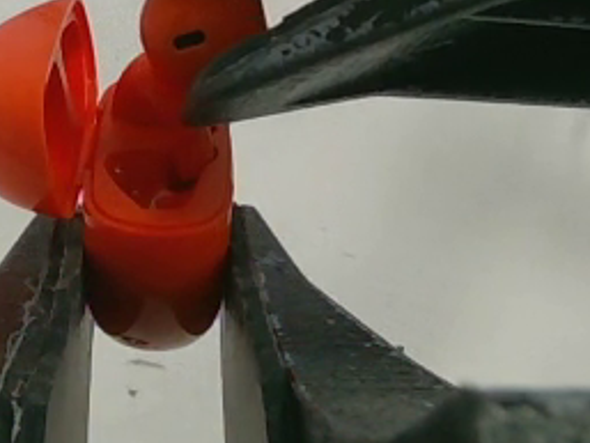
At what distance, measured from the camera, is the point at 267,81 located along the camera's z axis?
0.10 metres

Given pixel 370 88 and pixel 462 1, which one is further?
pixel 370 88

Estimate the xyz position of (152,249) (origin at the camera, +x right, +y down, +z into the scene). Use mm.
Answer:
(-18, 3, 116)

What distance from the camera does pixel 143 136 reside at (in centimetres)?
12.3

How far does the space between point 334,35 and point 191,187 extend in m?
0.03

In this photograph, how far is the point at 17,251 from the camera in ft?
0.38

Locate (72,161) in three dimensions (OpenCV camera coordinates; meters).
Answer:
(-0.031, -0.008, 0.122)

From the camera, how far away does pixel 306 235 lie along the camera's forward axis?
48.6cm

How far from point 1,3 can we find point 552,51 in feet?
1.68

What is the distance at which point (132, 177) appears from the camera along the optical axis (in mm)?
122

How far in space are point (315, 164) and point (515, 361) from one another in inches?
5.98

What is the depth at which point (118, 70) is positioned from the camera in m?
0.55

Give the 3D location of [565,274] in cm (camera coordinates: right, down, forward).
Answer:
(14.1, 2.6, 50.9)

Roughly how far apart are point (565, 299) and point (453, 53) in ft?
1.28

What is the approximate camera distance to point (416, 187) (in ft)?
1.75

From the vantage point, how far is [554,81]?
0.13 metres

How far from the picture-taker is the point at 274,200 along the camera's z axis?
1.636 feet

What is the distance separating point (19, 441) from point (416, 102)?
541 mm

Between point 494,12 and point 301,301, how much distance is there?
0.04 metres
